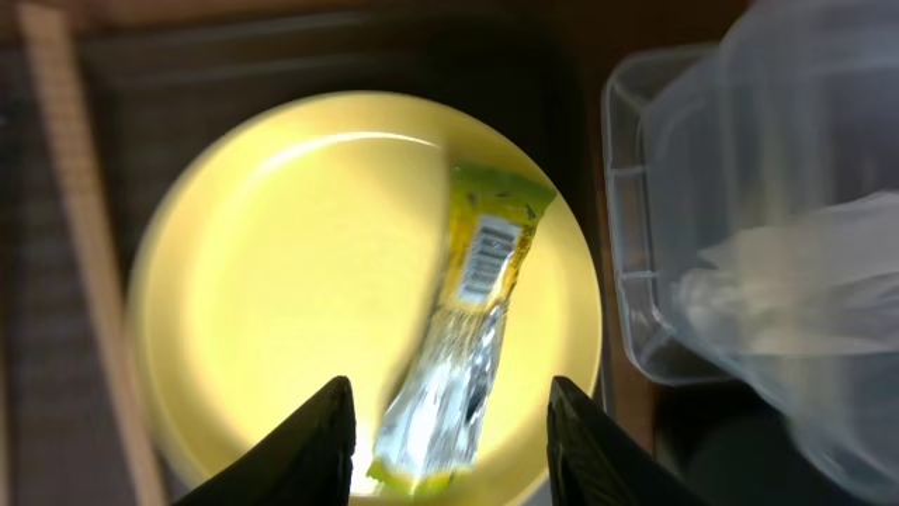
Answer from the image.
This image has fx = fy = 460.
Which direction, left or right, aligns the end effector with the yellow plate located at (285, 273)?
left
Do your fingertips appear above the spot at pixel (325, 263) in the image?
no
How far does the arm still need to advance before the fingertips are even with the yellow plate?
about 4.1 inches
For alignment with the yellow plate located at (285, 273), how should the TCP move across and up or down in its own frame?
2.8 inches to the left, 0.8 inches down
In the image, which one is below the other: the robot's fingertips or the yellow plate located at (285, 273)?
the robot's fingertips
